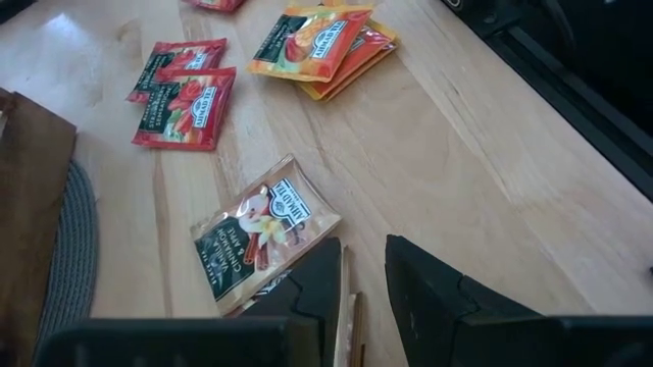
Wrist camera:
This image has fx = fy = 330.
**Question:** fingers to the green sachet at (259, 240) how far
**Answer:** 0.080 m

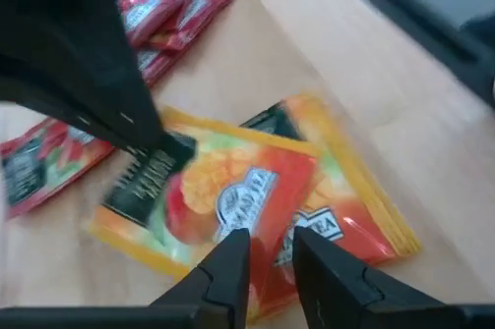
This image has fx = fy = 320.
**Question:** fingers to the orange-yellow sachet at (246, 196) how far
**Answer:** 0.018 m

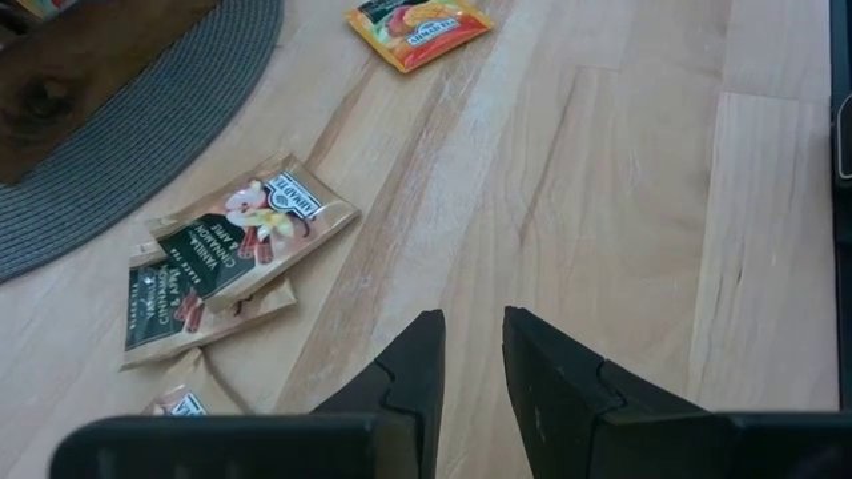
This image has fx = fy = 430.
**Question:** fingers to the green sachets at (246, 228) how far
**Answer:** 0.126 m

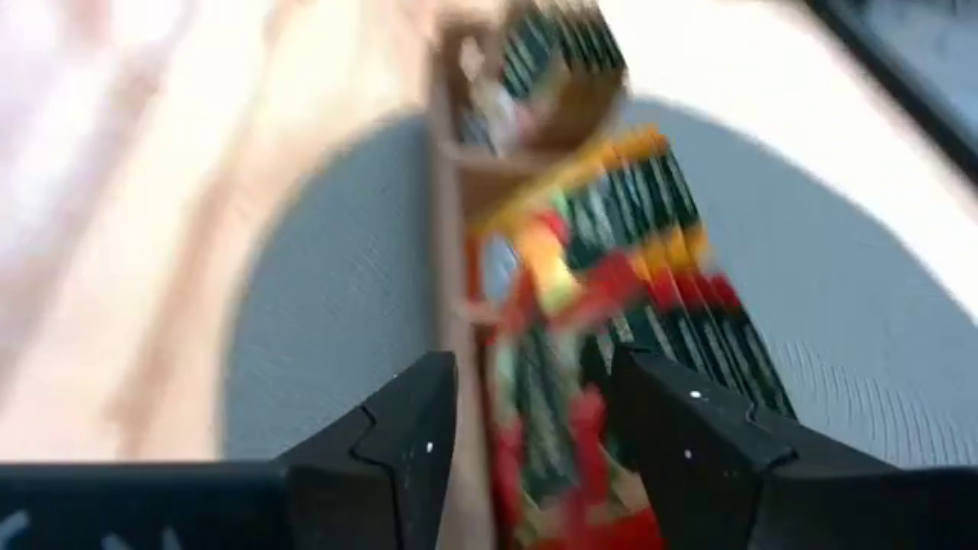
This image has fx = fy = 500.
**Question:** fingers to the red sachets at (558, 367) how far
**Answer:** 0.027 m

